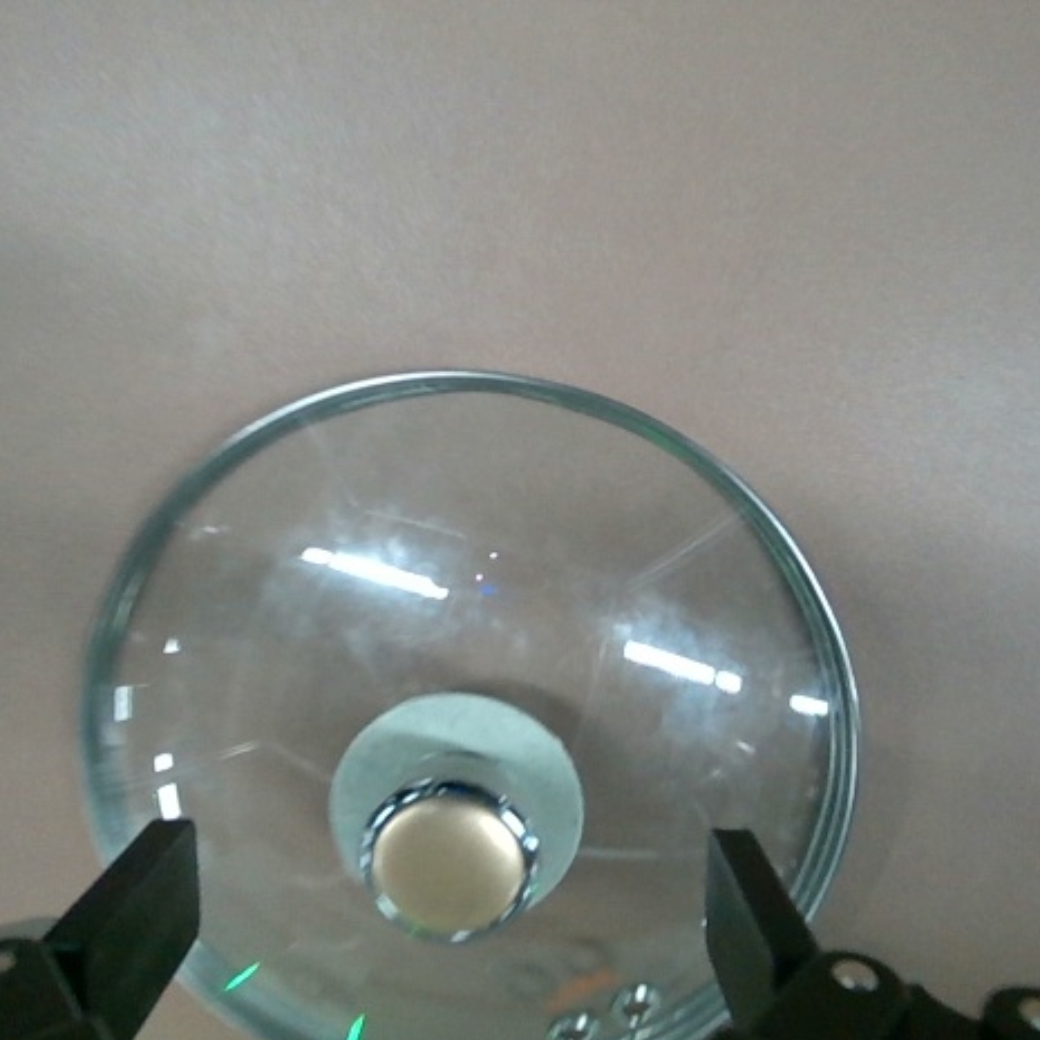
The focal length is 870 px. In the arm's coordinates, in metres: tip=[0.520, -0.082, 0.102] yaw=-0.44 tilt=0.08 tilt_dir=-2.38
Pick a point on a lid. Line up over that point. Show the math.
Lid: at (459, 647)
Where the gripper would land: (476, 741)
Offset right in the image ≈ -0.007 m
Offset up in the image ≈ 0.014 m
Image right, in the arm's axes = (cos(yaw), sin(yaw)) = (cos(-0.44), sin(-0.44)) = (0.905, -0.426)
Image up, in the arm's axes = (-sin(yaw), cos(yaw)) = (0.426, 0.905)
Move = offset right · image right + offset up · image up = -0.007 · (0.905, -0.426) + 0.014 · (0.426, 0.905) = (0.000, 0.016) m
Target = tip + move = (0.520, -0.082) + (0.000, 0.016) = (0.520, -0.066) m
Distance to move = √(0.000² + 0.016²) = 0.016 m
Already lined up (within 0.02 m)? 0.016 < 0.02, so yes
